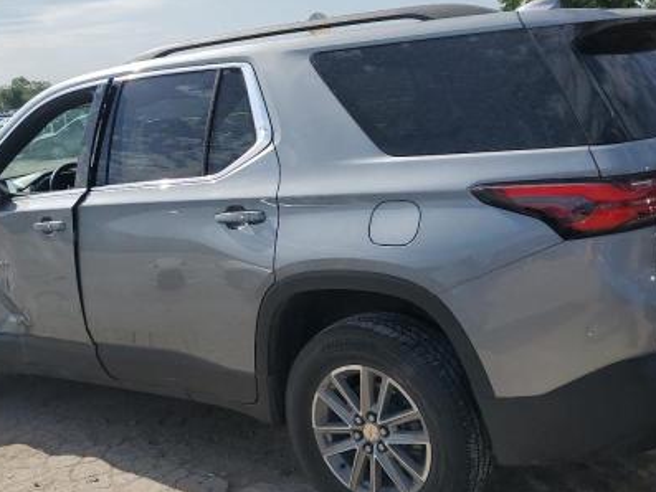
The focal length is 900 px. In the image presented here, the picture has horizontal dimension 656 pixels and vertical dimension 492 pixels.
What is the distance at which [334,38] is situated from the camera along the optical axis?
3.44 metres

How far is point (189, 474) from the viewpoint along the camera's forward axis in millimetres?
4140

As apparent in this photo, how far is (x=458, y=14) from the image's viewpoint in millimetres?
3418

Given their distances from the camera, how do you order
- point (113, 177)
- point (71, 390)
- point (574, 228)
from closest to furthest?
point (574, 228), point (113, 177), point (71, 390)

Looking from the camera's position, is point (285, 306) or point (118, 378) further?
point (118, 378)

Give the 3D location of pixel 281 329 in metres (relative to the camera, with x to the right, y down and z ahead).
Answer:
(-0.18, 0.33, 3.52)

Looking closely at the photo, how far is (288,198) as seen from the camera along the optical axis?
11.0ft

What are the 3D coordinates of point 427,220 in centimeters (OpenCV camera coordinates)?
(33, -8, 298)

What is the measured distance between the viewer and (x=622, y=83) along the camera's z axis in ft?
9.56

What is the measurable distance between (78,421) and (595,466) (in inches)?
108

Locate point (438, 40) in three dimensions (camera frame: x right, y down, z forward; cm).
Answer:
(39, -72, 316)

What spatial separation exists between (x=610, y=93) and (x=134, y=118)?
85.5 inches

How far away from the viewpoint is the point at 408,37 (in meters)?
3.24

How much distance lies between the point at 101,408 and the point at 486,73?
3.14 metres

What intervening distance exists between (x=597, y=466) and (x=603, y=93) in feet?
5.69

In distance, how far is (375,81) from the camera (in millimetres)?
3276

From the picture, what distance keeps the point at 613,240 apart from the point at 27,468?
121 inches

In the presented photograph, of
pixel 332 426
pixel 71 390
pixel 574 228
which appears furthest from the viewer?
pixel 71 390

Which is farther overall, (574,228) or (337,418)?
(337,418)

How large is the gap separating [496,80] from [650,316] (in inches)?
35.8

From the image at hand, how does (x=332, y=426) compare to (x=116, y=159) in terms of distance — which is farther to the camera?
(x=116, y=159)

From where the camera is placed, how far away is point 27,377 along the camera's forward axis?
587cm

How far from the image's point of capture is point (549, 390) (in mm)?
2874
